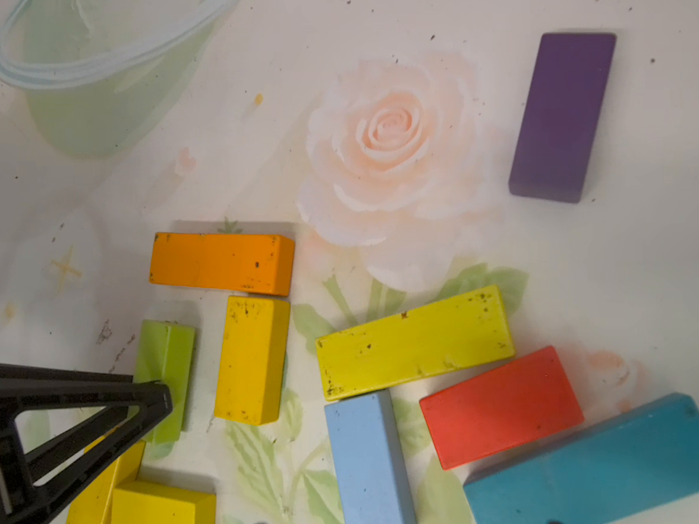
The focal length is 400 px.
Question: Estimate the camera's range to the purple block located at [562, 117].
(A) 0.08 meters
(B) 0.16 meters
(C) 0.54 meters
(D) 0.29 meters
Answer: (B)

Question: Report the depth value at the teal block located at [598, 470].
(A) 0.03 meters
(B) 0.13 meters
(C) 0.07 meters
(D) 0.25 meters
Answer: (B)

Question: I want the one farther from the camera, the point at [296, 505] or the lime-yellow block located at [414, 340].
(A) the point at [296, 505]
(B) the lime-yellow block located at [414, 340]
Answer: (A)

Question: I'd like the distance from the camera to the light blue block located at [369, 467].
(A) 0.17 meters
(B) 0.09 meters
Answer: (A)

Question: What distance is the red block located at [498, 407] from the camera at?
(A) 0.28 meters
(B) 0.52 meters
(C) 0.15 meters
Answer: (C)

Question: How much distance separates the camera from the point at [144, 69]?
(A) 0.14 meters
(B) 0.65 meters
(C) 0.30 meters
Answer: (C)

